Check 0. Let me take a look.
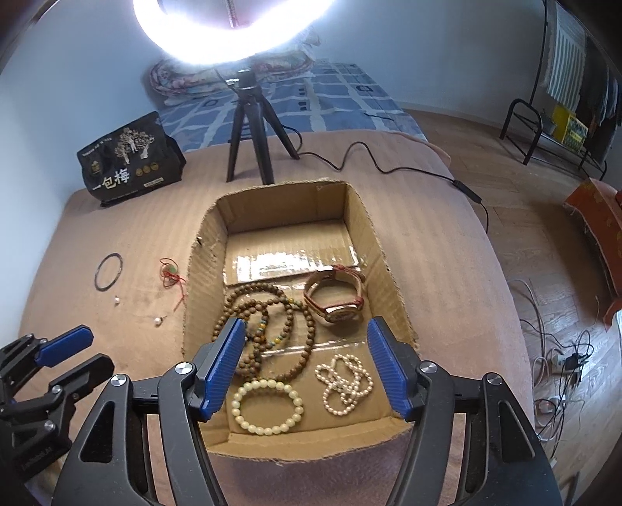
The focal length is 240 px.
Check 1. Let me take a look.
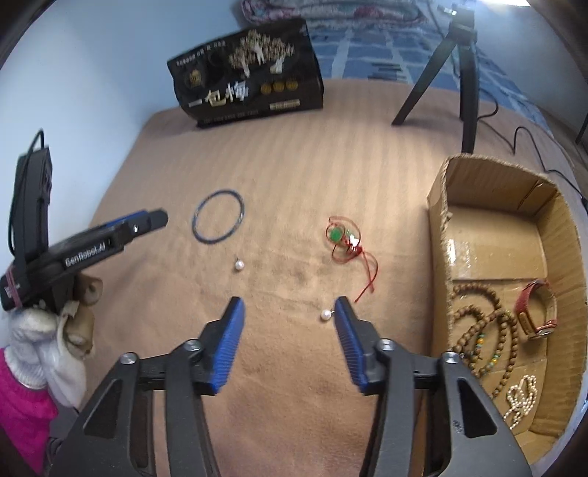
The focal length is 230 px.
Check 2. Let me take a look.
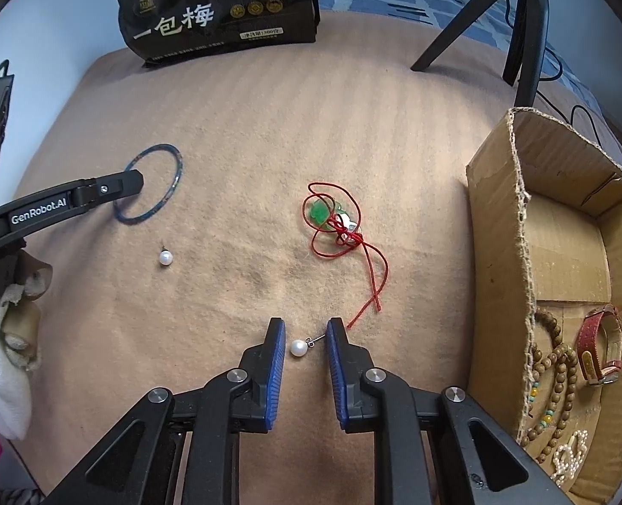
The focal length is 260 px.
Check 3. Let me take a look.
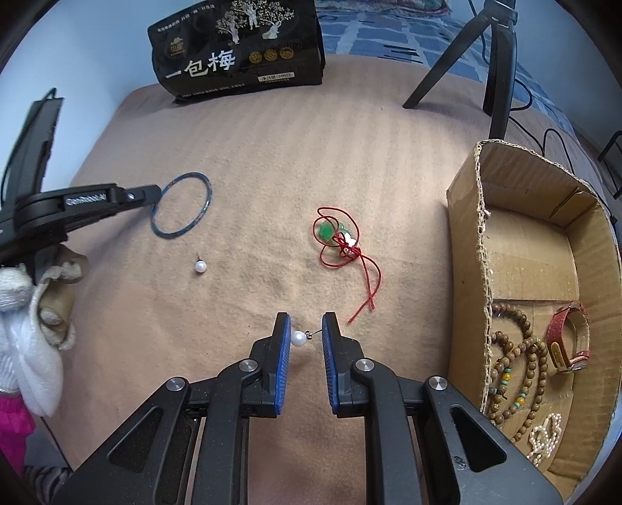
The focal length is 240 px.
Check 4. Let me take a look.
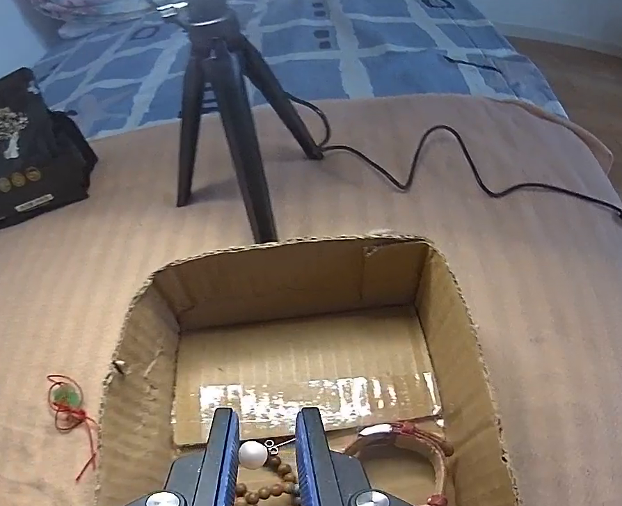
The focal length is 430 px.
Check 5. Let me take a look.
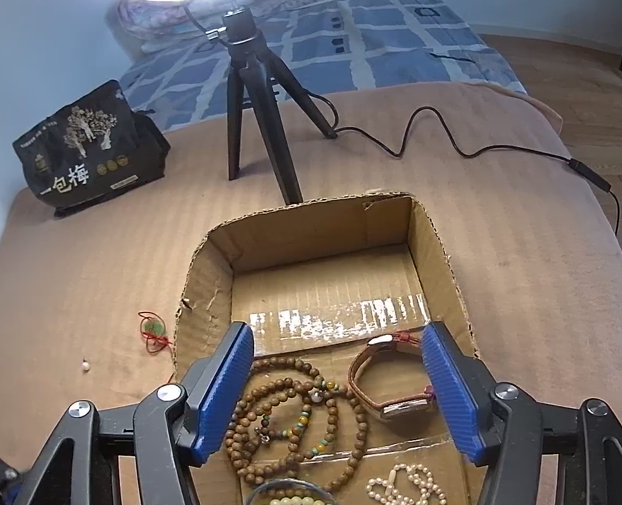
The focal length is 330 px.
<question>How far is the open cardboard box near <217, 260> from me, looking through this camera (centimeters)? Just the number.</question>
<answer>26.0</answer>
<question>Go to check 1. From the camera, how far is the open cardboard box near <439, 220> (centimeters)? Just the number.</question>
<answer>13.0</answer>
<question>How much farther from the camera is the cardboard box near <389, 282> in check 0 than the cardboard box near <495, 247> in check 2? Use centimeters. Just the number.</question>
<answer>10.1</answer>
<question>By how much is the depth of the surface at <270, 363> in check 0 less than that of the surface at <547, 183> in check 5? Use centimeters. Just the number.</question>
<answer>6.9</answer>
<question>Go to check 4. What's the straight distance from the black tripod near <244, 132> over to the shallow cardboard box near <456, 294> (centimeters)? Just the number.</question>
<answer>16.1</answer>
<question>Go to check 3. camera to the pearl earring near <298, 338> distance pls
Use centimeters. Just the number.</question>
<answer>13.5</answer>
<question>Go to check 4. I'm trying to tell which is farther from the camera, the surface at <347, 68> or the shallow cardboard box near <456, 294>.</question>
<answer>surface at <347, 68></answer>
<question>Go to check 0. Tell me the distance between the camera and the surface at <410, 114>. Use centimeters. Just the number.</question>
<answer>124.8</answer>
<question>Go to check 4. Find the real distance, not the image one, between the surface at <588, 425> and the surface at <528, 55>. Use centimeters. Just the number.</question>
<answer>141.7</answer>
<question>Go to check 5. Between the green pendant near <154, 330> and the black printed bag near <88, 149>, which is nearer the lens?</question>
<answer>green pendant</answer>
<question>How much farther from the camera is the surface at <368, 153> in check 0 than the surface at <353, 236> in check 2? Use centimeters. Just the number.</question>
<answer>27.0</answer>
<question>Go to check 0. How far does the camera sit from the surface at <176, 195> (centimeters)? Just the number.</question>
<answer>38.5</answer>
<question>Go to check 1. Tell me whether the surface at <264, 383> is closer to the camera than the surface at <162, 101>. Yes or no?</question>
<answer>yes</answer>
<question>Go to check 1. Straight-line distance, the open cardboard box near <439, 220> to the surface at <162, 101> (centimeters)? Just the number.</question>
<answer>69.8</answer>
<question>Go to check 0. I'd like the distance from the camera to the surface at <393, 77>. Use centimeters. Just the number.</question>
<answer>113.6</answer>
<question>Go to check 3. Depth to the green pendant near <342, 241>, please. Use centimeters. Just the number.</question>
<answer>15.2</answer>
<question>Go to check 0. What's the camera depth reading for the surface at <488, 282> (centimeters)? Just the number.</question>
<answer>24.9</answer>
